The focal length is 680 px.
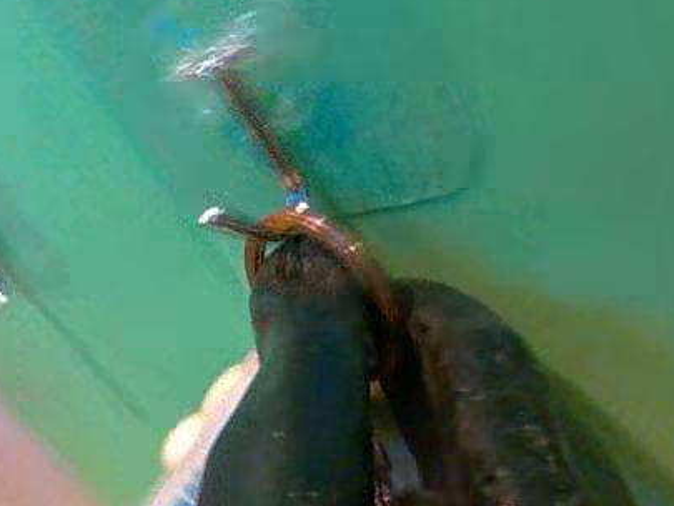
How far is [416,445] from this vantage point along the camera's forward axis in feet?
0.272

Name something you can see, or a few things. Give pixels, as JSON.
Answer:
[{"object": "clear adhesive hook", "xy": [242, 100]}]

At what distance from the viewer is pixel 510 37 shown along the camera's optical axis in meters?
0.076

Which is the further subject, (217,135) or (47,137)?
(47,137)

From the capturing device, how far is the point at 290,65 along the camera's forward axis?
9.2 cm

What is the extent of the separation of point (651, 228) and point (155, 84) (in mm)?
75

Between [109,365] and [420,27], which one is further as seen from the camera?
[109,365]

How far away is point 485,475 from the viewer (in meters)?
0.060

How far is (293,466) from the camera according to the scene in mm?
60

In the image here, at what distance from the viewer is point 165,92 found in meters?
0.106

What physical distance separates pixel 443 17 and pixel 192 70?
0.041m

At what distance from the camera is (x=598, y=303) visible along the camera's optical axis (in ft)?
0.303

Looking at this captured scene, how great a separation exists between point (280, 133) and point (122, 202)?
4.7 centimetres

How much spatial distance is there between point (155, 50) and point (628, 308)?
78 millimetres

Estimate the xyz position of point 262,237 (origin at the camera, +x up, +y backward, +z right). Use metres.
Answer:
(0.002, -0.107, -0.012)

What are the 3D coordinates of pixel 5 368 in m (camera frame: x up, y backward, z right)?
(-0.040, -0.230, -0.114)

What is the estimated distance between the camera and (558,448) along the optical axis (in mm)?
63

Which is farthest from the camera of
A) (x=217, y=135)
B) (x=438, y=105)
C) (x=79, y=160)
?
(x=79, y=160)
